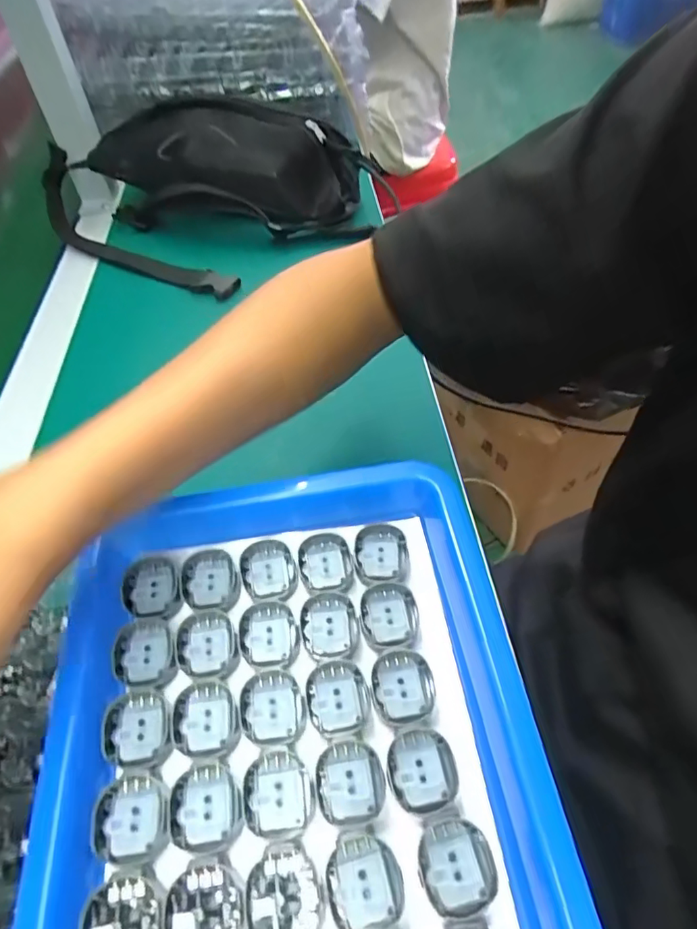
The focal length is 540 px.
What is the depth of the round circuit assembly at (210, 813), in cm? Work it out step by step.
Edges: (207, 765), (207, 852)
Actual span ≈ 3.1 cm
Span in the image = 852 - 765 = 87 px
Distance from the camera = focal length · actual span / span in the image = 540 · 3.1 / 87 = 19.2 cm
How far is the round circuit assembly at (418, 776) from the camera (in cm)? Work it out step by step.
Edges: (423, 730), (423, 813)
Actual span ≈ 3.0 cm
Span in the image = 813 - 730 = 83 px
Distance from the camera = focal length · actual span / span in the image = 540 · 3.0 / 83 = 19.5 cm
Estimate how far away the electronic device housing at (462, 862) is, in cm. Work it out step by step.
Edges: (458, 818), (458, 917)
Actual span ≈ 3.3 cm
Span in the image = 917 - 818 = 99 px
Distance from the camera = focal length · actual span / span in the image = 540 · 3.3 / 99 = 18.0 cm
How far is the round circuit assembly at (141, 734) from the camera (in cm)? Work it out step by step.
Edges: (136, 693), (136, 766)
Actual span ≈ 2.8 cm
Span in the image = 766 - 693 = 73 px
Distance from the camera = focal length · actual span / span in the image = 540 · 2.8 / 73 = 20.7 cm
